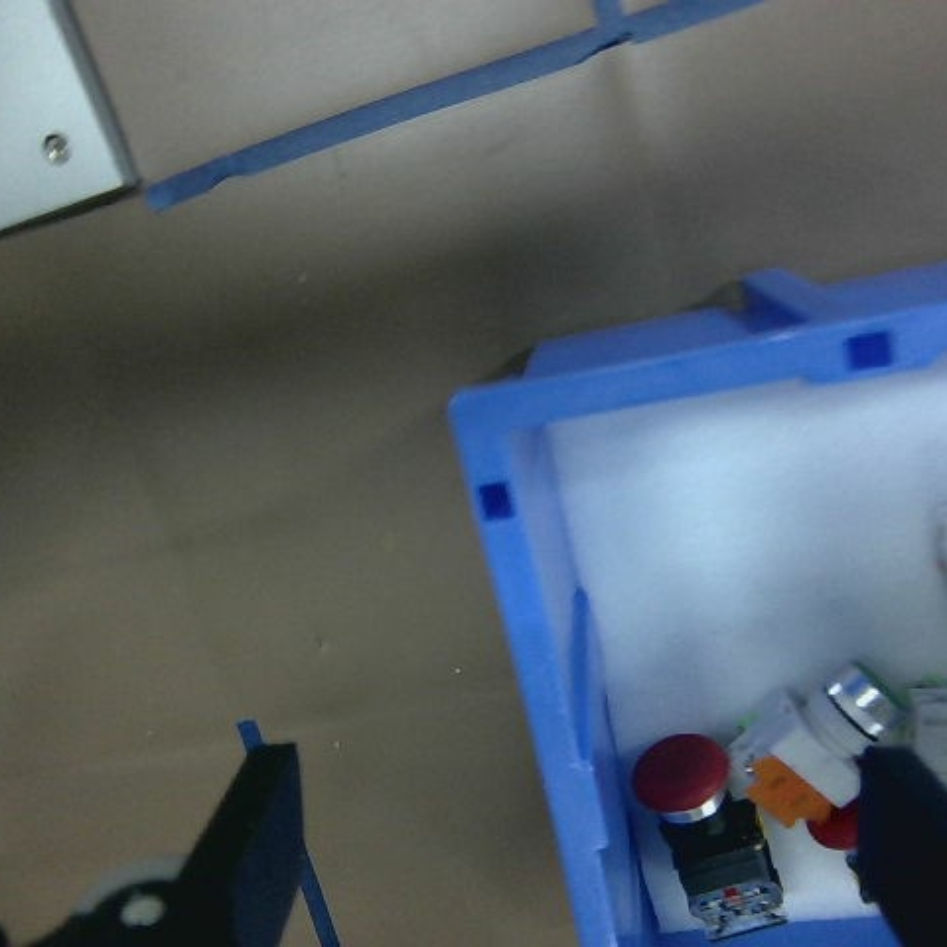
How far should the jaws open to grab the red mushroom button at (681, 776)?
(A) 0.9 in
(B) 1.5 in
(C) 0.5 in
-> B
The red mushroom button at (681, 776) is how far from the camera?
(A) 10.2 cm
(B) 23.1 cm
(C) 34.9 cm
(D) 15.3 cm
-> C
